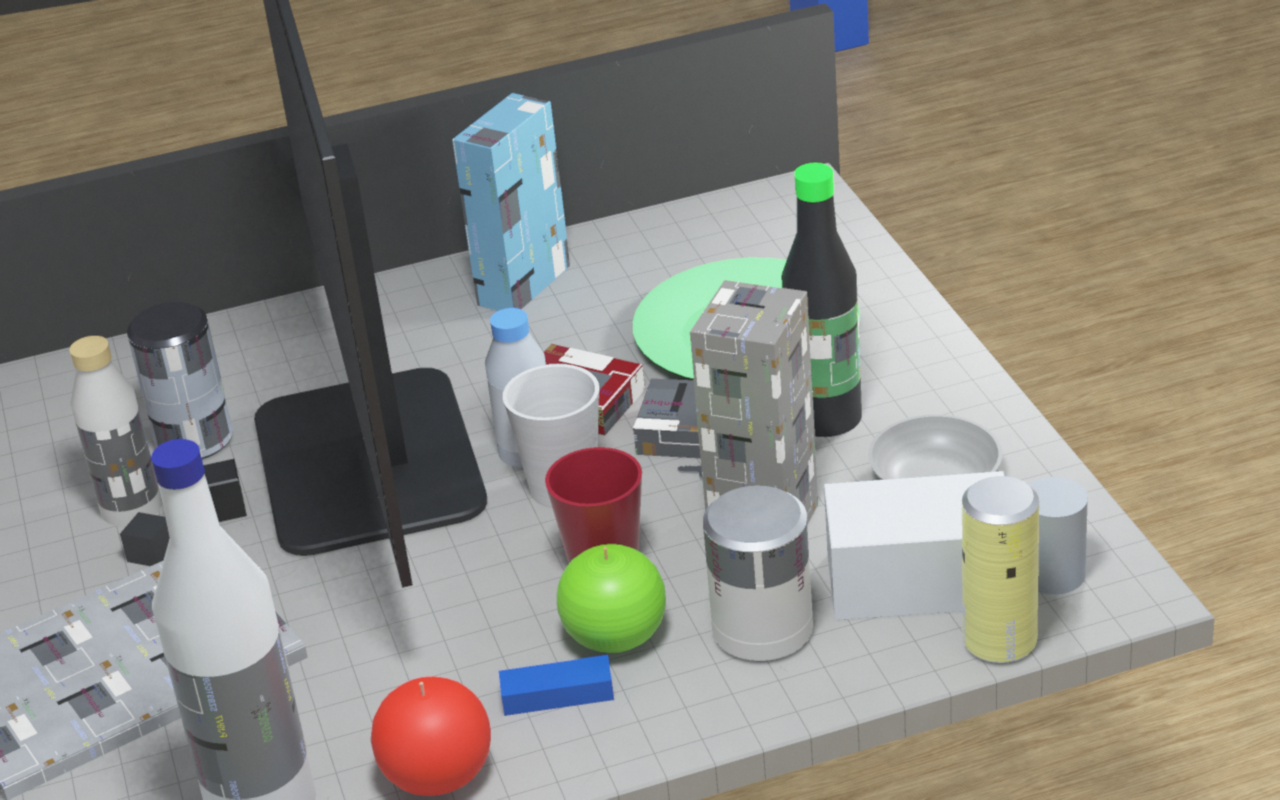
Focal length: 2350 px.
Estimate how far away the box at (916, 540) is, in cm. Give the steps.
Real size ≈ 10.0 cm
Edges: (912, 478), (922, 613)
Size in the image = √((922 - 912)² + (613 - 478)²) = 135 px
Distance = focal length · real size / size in the image = 2350 · 10.0 / 135 = 174.1 cm
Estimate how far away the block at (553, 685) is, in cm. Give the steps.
Real size ≈ 7.9 cm
Edges: (501, 693), (611, 677)
Size in the image = √((611 - 501)² + (693 - 677)²) = 111 px
Distance = focal length · real size / size in the image = 2350 · 7.9 / 111 = 167.3 cm
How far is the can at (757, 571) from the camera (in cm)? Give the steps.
Real size ≈ 12.7 cm
Edges: (752, 486), (763, 660)
Size in the image = √((763 - 752)² + (660 - 486)²) = 174 px
Distance = focal length · real size / size in the image = 2350 · 12.7 / 174 = 171.5 cm
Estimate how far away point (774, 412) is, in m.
1.72
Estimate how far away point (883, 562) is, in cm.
170.4
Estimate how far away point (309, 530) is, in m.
1.86
